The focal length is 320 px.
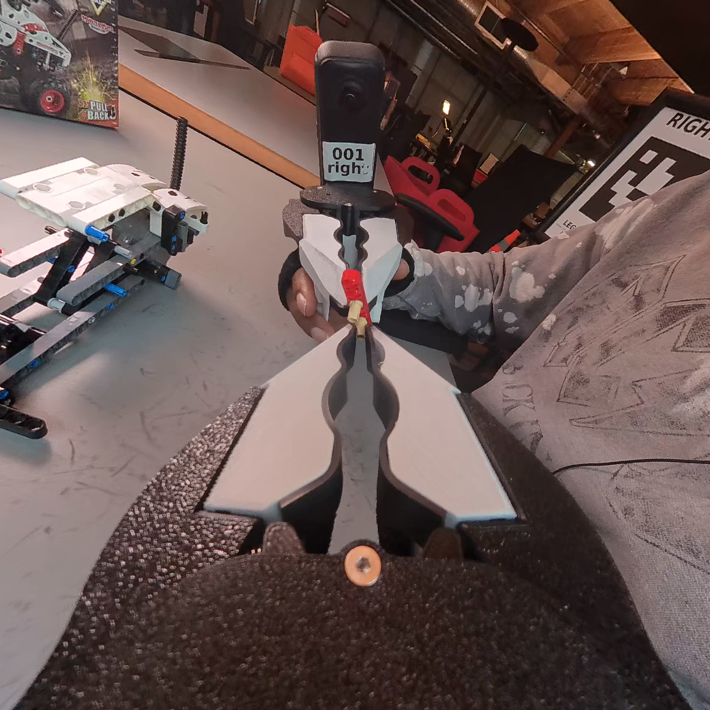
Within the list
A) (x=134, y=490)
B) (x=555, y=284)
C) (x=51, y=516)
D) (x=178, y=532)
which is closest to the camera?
(x=178, y=532)

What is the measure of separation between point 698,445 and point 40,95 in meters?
0.661

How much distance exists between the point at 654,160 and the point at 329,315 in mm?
745

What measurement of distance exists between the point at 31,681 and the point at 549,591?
0.174m

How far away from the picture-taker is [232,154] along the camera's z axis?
23.17 inches

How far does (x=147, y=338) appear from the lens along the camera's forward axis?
0.231m

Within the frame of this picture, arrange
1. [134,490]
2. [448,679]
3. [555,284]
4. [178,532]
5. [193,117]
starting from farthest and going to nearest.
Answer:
[193,117], [555,284], [134,490], [178,532], [448,679]

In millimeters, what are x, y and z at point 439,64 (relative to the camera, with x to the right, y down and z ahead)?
(1311, -4466, 4981)

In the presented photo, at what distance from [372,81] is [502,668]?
0.882 ft

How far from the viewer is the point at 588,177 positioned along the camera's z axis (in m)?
0.666

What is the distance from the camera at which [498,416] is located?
0.305m

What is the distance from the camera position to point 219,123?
0.573 metres

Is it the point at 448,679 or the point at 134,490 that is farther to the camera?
the point at 134,490

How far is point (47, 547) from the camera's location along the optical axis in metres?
0.135

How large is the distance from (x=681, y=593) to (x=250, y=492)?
23.3 cm

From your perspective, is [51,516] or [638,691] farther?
[51,516]

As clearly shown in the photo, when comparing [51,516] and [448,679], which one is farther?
[51,516]

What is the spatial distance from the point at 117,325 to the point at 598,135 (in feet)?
22.998

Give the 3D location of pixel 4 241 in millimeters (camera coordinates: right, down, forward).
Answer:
(-250, -80, 233)

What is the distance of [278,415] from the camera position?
0.086 metres

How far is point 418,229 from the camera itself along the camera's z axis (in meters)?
1.004

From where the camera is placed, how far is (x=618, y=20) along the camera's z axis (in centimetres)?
402.1

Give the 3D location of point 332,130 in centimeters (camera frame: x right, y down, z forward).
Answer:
(-1.5, -15.7, 22.7)
